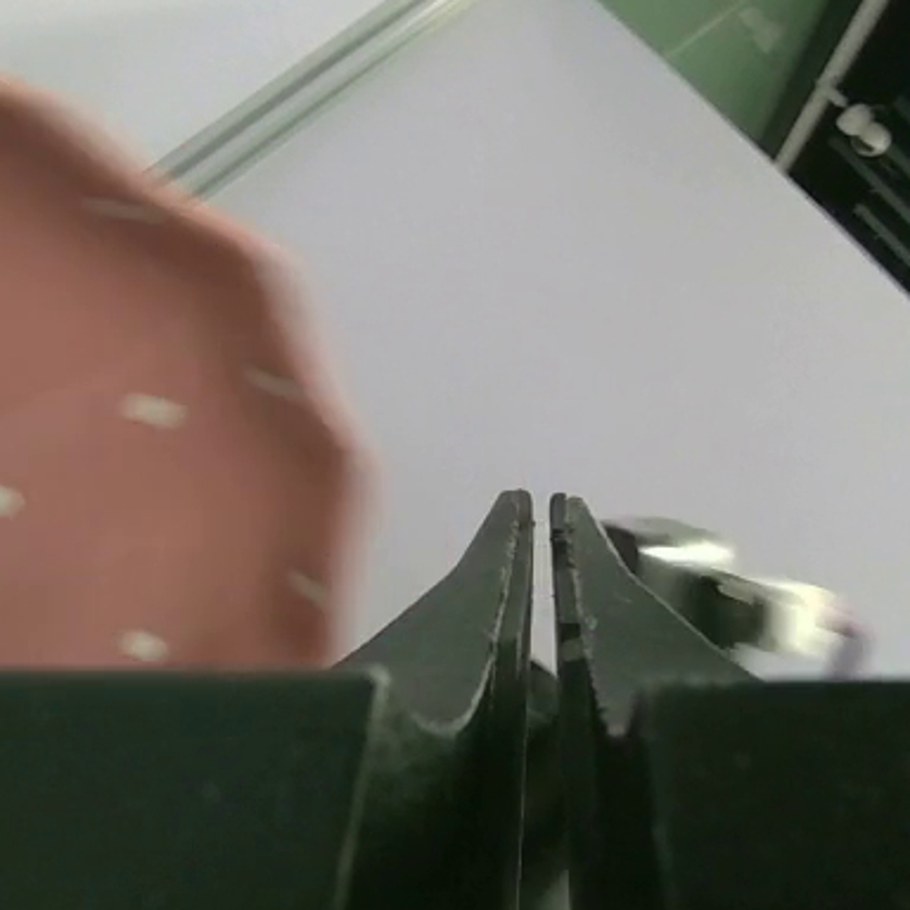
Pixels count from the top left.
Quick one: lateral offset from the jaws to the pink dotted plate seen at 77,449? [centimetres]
left by 9.8 centimetres
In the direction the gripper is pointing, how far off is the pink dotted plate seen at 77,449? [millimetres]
about 33 millimetres
